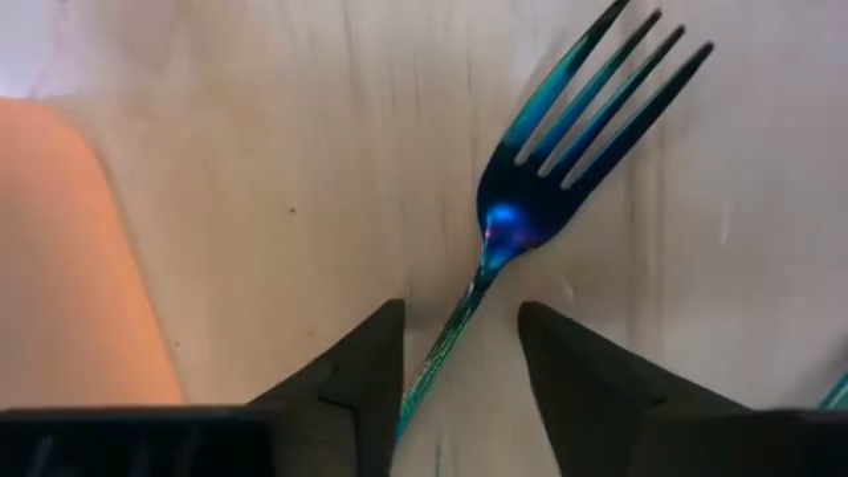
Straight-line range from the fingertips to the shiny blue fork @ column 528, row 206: 36 millimeters.
